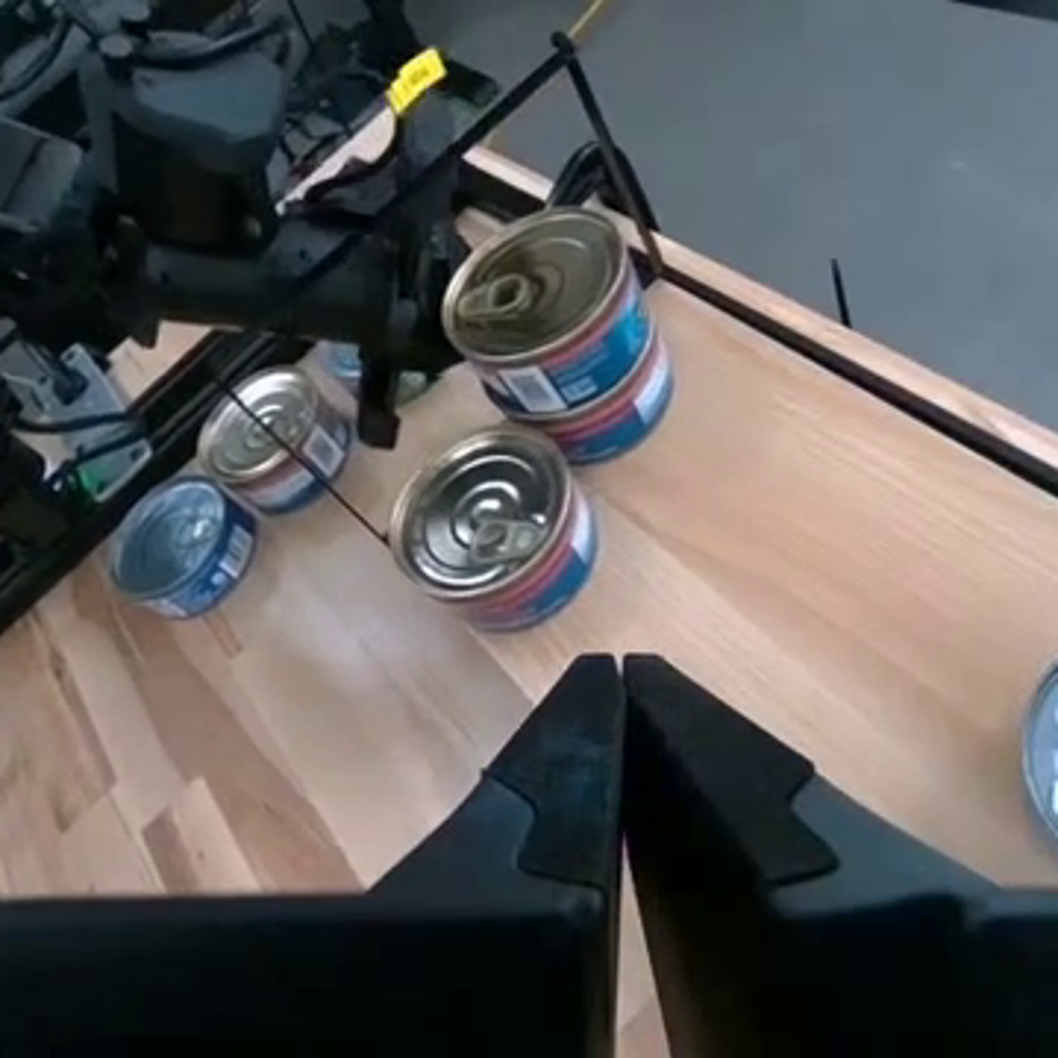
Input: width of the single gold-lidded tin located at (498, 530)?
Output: About 7.8 centimeters across.
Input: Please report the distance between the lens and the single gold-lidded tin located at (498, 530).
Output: About 40.7 centimeters.
